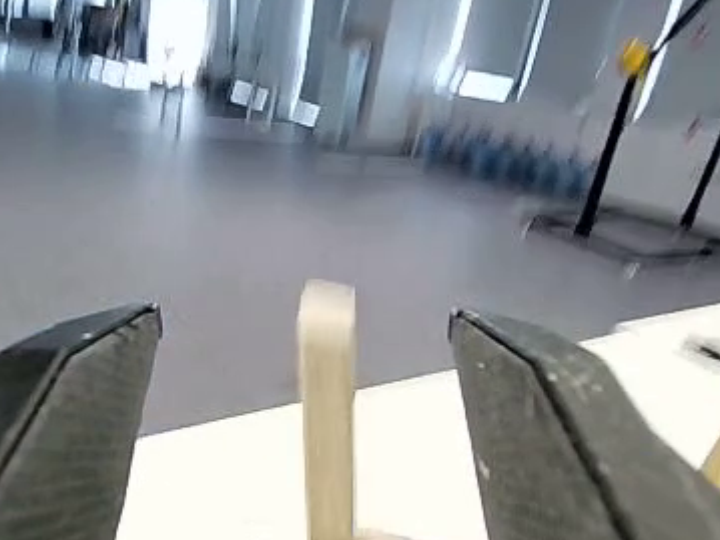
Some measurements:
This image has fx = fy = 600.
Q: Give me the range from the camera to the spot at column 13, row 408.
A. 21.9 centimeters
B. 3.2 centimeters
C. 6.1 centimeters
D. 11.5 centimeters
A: C.
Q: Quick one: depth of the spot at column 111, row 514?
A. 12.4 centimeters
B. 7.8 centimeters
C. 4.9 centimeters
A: B.
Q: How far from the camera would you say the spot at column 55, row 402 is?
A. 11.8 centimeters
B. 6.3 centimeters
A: B.
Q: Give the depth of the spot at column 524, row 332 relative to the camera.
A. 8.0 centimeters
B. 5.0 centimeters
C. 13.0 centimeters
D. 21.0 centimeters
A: A.
